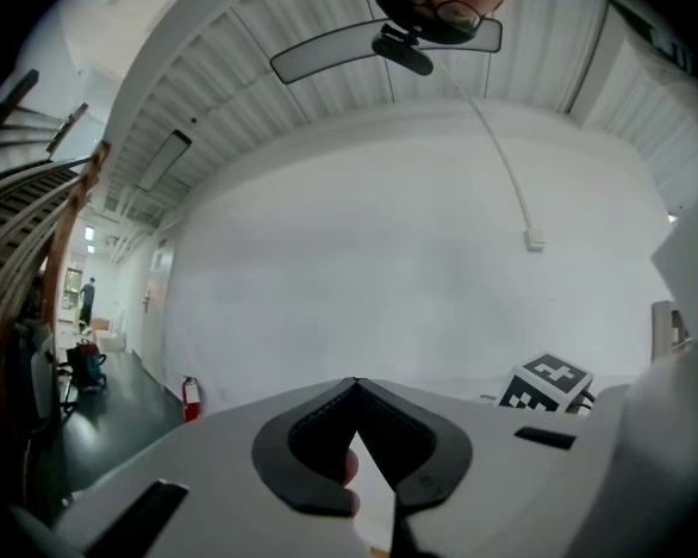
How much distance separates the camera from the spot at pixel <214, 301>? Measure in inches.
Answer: 45.7
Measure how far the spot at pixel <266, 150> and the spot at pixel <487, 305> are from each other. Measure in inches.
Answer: 79.8
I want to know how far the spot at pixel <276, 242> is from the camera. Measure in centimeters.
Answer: 104.5
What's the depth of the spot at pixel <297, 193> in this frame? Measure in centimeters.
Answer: 108.9
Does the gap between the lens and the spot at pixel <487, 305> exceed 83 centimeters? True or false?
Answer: false
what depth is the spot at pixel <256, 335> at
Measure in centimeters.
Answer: 94.8
